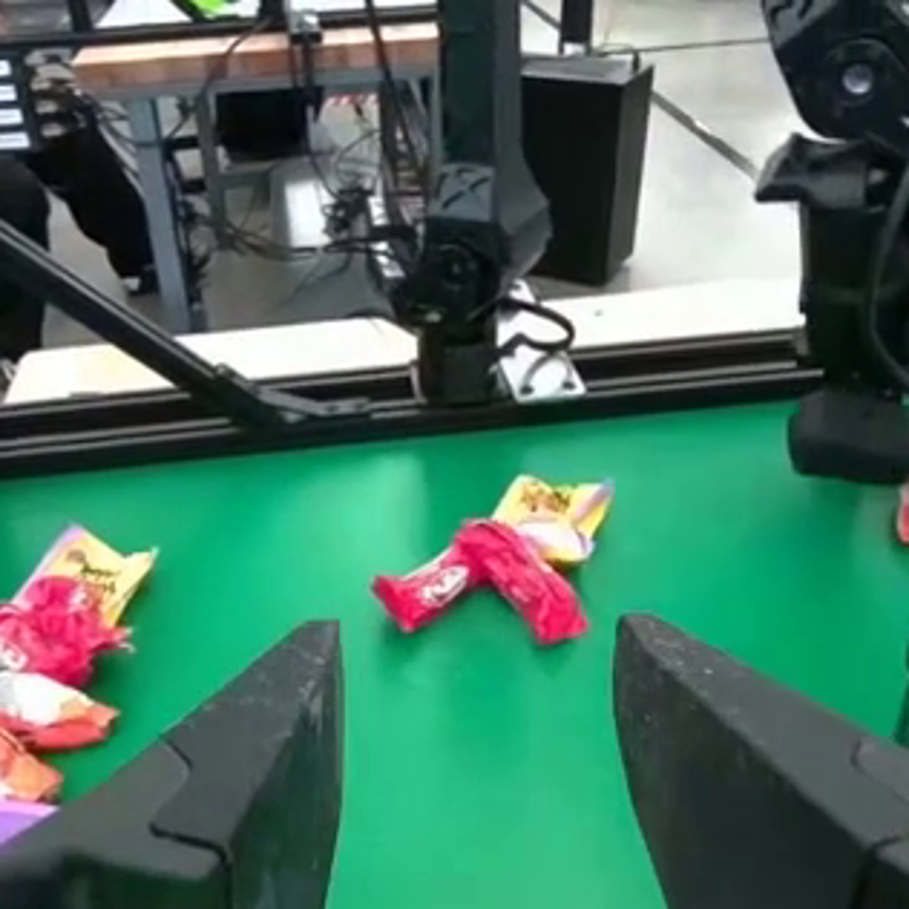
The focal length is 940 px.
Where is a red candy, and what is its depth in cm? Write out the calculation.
Location: (44, 634)
Opposite edges: (13, 672), (78, 607)
Span in the image = √((78 - 13)² + (672 - 607)²) = 92 px
Real span ≈ 4.5 cm
Distance from the camera = focal length × real span / span in the image = 940 × 4.5 / 92 = 46.0 cm
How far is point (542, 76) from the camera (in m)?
2.464
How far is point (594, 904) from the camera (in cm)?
37.9
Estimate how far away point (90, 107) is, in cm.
190.8
